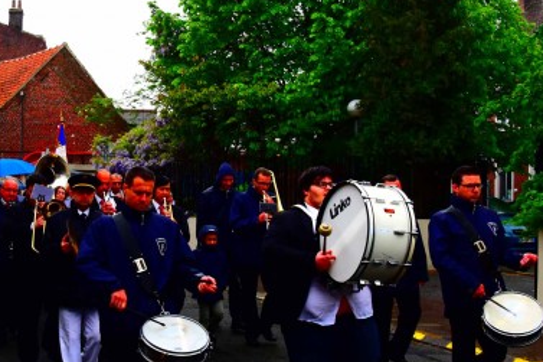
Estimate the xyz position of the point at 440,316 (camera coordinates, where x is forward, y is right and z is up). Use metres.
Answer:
(14.89, 2.54, -2.05)

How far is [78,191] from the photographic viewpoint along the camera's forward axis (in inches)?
322

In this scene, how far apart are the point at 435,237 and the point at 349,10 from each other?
21.3 metres

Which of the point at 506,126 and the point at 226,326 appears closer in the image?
the point at 226,326

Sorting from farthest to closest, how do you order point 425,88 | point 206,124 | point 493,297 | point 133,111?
point 133,111 → point 206,124 → point 425,88 → point 493,297

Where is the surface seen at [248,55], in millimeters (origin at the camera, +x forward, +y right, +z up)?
(29002, -694, 3719)

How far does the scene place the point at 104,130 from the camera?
40.8 metres

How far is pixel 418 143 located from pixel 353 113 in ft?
5.80

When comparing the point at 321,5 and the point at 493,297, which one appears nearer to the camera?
the point at 493,297

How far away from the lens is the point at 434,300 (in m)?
16.8

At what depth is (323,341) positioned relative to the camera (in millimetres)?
6740

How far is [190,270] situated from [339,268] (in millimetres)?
1030

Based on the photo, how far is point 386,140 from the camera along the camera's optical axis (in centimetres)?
2450

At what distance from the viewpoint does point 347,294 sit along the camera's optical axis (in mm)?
6916

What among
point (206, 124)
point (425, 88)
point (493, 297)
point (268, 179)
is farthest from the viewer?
point (206, 124)

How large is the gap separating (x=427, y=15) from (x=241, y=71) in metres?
6.51

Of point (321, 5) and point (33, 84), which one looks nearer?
point (321, 5)

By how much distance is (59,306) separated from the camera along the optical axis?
840 cm

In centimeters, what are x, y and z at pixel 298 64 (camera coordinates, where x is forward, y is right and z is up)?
(2912, 80, 346)

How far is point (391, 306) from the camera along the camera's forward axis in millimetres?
10019

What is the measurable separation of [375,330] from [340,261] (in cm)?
83

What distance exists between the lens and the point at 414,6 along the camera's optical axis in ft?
82.8

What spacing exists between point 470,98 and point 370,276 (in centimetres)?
2043
